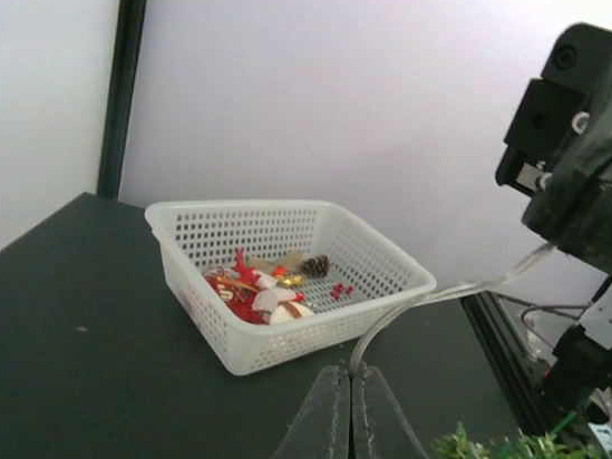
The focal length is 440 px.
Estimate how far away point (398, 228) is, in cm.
86.6
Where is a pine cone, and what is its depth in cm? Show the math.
Location: (316, 266)
Opposite edges: (300, 266), (330, 266)
Size in the image = 330 - 300 = 30 px
True size ≈ 4.9 cm
Depth = focal length · true size / size in the image = 440 · 4.9 / 30 = 71.9 cm
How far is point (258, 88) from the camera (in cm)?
73.9
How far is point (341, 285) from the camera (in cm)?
70.8
